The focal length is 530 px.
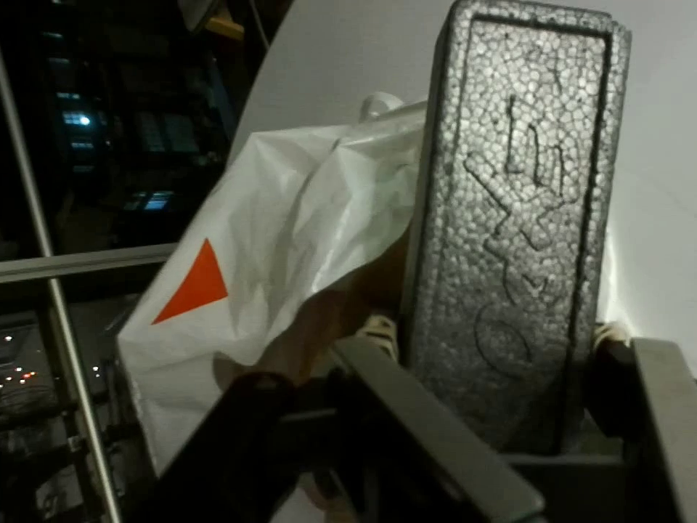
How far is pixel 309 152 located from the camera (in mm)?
290

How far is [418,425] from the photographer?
9.3 cm

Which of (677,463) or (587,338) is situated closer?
(677,463)

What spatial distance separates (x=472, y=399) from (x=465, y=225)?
4.4cm

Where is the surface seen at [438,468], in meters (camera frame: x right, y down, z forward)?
(0.014, 0.032, 0.082)

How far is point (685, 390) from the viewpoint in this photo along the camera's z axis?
0.10 m

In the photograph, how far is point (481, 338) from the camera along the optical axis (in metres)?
0.13

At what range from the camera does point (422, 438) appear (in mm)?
89

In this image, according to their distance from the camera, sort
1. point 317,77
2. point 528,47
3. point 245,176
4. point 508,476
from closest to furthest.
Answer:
point 508,476 → point 528,47 → point 245,176 → point 317,77

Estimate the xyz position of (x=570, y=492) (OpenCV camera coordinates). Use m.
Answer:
(0.036, 0.038, 0.084)

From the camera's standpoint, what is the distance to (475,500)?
72 millimetres

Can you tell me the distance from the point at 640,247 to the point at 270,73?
30.4 centimetres

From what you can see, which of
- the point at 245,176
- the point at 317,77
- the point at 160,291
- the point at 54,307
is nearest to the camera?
the point at 160,291

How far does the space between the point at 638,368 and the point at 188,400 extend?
13.9cm

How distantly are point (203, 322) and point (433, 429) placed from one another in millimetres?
149

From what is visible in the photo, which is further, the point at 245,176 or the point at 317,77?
the point at 317,77

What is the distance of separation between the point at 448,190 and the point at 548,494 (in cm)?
7.3

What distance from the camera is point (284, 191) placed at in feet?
0.92

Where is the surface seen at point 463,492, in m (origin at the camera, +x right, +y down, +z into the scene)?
(0.016, 0.032, 0.074)

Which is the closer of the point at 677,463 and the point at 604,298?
the point at 677,463

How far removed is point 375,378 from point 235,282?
0.472 feet

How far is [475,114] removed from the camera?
13.0 centimetres

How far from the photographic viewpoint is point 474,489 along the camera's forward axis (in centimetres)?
7.4
